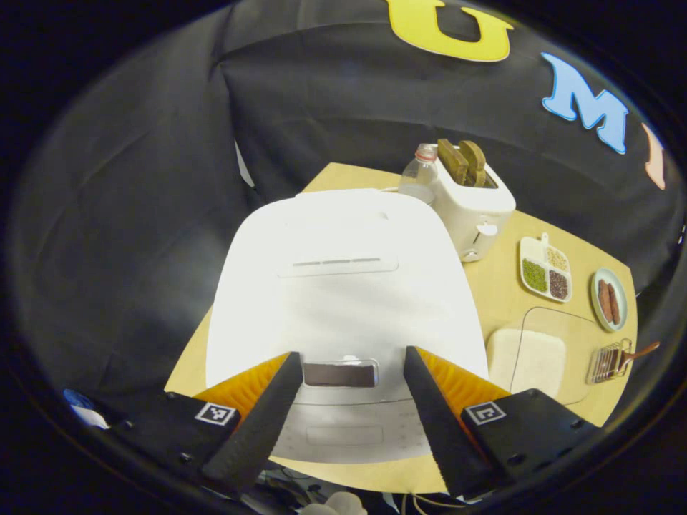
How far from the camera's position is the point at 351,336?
0.168 meters

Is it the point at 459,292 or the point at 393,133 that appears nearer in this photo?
the point at 459,292

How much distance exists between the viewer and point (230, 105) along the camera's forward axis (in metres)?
0.550

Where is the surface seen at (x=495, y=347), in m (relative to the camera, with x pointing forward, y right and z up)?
(0.295, 0.255, -0.172)

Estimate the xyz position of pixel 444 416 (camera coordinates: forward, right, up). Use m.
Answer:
(0.069, 0.043, -0.079)

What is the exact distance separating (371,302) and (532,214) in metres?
0.788

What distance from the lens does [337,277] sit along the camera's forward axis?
203 millimetres

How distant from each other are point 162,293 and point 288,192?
669 mm

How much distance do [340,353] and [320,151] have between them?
0.719 metres

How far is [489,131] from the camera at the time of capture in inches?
17.52

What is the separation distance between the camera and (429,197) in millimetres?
394

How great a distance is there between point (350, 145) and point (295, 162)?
225 millimetres

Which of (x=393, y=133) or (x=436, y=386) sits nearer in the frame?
(x=436, y=386)

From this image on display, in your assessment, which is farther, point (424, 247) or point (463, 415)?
point (424, 247)

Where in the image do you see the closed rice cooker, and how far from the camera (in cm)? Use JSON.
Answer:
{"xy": [341, 285], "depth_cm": 19.8}

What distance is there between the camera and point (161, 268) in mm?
590

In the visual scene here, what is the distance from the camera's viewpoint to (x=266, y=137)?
68.4cm

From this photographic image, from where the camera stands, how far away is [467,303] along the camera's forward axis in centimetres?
17.6
